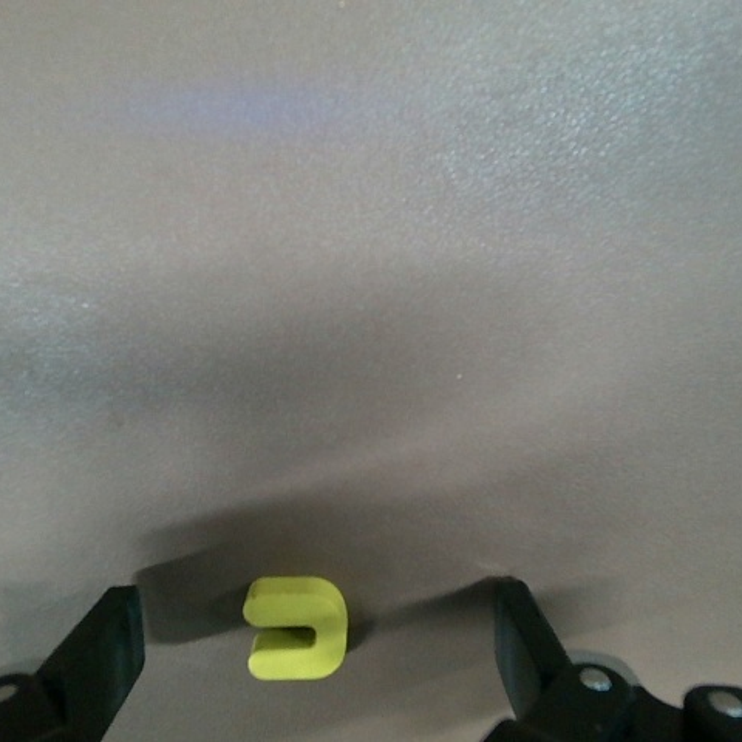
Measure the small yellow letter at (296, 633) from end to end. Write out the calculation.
Physical size ≈ 2.5 cm
Opposite edges: (296, 577), (296, 680)
Apparent size = 680 − 577 = 103 px
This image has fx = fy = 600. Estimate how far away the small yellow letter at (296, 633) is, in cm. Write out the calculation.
Depth = focal length × physical size / apparent size = 600 × 2.5 / 103 = 14.6 cm
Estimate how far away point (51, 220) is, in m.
0.128
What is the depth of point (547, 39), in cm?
11.9
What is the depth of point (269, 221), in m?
0.127
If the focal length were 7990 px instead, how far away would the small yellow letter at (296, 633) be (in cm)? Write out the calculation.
Depth = focal length × physical size / apparent size = 7990 × 2.5 / 103 = 193.9 cm
